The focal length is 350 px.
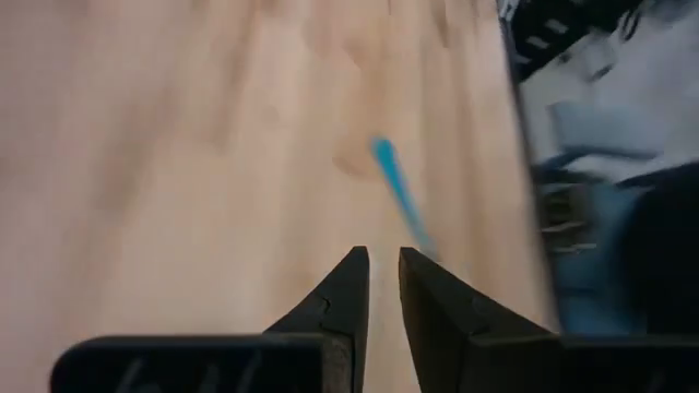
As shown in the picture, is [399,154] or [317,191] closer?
[317,191]

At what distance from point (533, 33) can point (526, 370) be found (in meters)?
0.747

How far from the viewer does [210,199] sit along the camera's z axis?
0.251m

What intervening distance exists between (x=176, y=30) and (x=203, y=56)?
3.1 centimetres

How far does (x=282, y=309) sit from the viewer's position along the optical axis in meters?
0.244

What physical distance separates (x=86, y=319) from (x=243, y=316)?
8.6 centimetres

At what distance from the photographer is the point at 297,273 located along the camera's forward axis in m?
0.257

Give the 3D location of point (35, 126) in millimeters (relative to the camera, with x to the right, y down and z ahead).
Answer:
(-202, -47, 223)

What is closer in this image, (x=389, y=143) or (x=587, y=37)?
(x=389, y=143)

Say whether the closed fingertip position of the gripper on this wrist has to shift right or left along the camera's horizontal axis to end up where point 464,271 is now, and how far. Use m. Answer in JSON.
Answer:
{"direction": "right", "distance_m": 0.091}

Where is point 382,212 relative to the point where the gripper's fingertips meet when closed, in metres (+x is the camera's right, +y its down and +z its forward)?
(0.016, -0.008, 0.197)

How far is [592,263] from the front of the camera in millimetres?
354

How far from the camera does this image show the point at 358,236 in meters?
0.288

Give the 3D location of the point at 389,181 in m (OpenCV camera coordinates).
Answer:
(0.033, -0.016, 0.321)

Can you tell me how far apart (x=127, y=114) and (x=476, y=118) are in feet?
1.121

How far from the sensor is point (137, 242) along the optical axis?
0.222 metres

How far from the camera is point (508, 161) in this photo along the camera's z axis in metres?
0.400

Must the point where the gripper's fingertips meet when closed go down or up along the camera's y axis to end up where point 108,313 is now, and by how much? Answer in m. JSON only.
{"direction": "down", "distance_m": 0.047}

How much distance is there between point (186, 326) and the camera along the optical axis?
0.217m

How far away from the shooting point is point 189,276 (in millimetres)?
228

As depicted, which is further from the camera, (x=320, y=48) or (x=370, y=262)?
(x=320, y=48)

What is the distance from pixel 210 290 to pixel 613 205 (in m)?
0.394

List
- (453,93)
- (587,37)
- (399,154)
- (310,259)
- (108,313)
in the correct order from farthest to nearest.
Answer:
(587,37) > (453,93) > (399,154) > (310,259) > (108,313)

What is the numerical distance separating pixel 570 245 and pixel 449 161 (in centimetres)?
14.9

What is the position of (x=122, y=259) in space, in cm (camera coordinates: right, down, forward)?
(-14.2, 3.7, 21.6)

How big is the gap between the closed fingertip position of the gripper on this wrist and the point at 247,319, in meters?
0.158

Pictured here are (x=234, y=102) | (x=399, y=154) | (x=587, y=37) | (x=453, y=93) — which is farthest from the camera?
(x=587, y=37)
